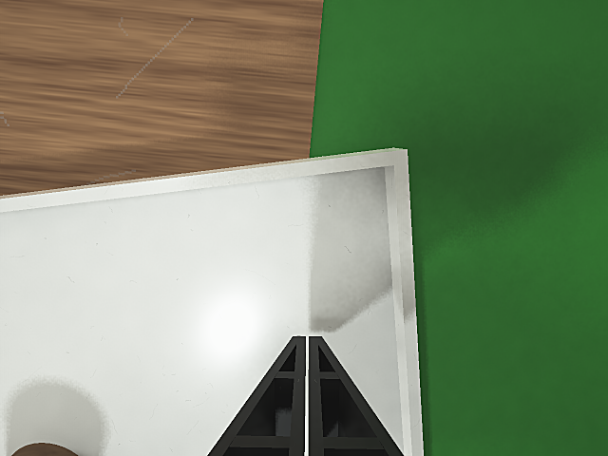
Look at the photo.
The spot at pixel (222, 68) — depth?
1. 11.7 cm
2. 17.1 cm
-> 1
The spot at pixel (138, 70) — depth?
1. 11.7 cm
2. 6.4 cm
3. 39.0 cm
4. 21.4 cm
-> 1
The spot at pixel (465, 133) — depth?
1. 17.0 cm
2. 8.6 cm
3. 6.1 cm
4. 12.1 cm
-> 4
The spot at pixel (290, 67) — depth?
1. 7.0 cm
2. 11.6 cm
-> 2
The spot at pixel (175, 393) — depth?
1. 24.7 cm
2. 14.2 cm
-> 2
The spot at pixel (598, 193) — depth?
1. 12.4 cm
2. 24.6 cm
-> 1
